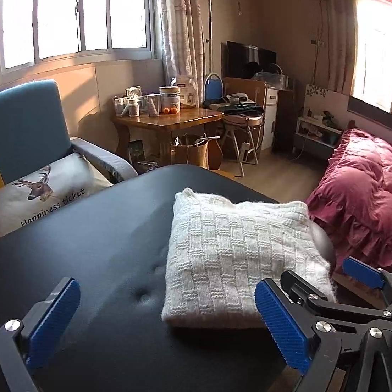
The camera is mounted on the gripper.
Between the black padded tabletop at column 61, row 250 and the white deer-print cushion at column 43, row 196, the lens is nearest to the black padded tabletop.
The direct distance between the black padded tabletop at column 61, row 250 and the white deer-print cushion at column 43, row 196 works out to 42.6cm.
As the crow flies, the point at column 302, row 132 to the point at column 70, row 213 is 245.8cm.
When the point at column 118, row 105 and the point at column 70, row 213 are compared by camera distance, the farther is the point at column 118, row 105.
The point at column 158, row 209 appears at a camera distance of 48.6cm.
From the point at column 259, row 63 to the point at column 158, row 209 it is 230.4cm.
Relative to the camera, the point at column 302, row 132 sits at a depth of 222.2cm.
